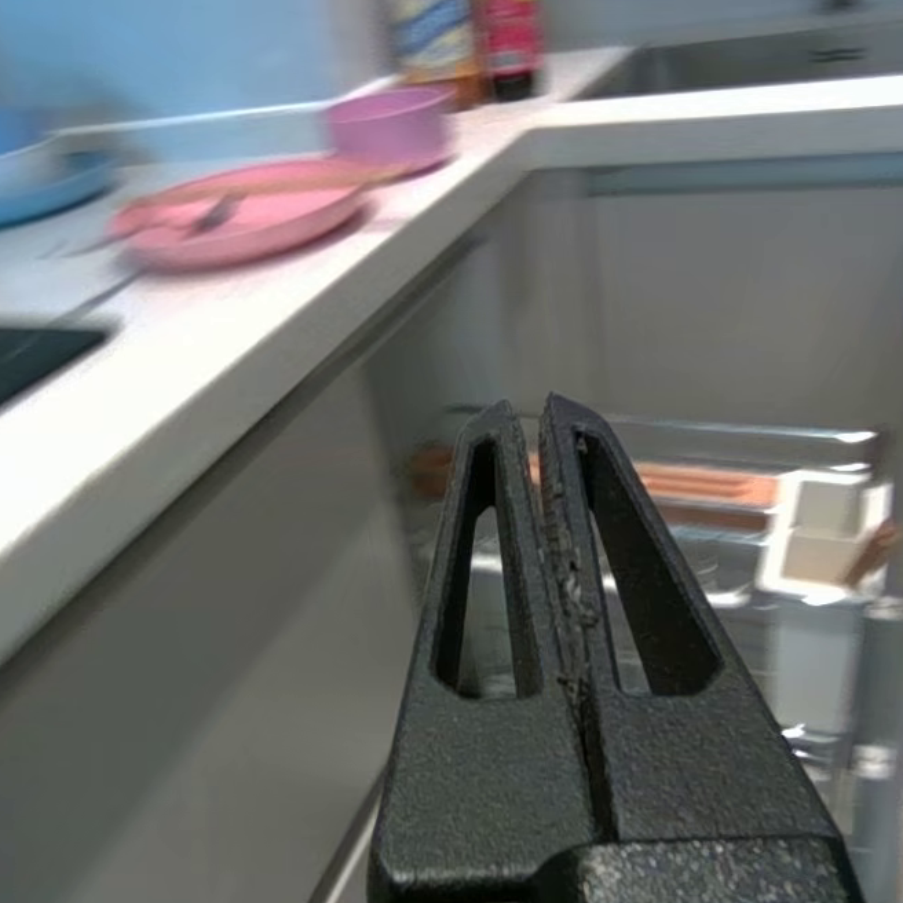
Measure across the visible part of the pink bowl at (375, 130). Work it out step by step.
Real span: about 9.9 cm
Edge pixels: (329, 130), (449, 130)
Span in pixels = 449 - 329 = 120 px
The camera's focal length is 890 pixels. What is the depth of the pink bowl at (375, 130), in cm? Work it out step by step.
Distance = focal length * real span / span in pixels = 890 * 9.9 / 120 = 73.4 cm
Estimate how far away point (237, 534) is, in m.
0.53
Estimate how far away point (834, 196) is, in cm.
78.2
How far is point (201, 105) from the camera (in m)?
0.93
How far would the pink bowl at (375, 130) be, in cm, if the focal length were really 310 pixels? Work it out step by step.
Distance = focal length * real span / span in pixels = 310 * 9.9 / 120 = 25.6 cm
